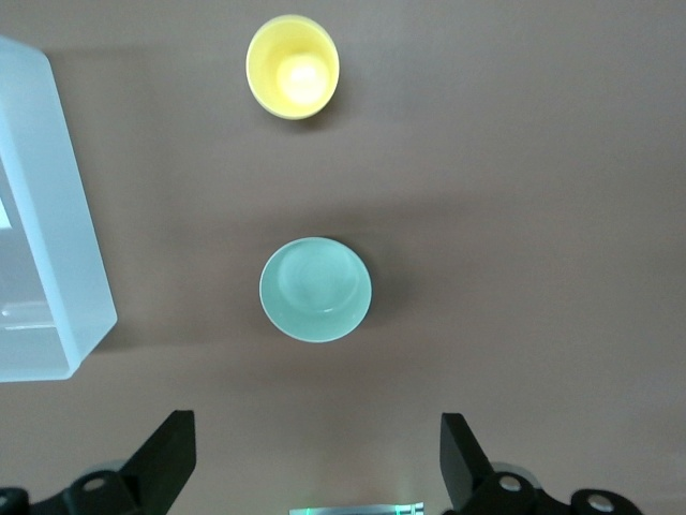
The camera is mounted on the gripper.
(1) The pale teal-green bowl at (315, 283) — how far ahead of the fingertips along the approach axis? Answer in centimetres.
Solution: 33.9 cm
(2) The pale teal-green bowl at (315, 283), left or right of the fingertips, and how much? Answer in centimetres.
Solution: left 2.7 cm
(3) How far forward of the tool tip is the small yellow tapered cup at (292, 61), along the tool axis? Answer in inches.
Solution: 10.4 in
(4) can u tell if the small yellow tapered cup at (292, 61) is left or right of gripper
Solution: left
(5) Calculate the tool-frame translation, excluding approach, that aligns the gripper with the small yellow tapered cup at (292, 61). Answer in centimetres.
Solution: left 4.3 cm; up 23.7 cm
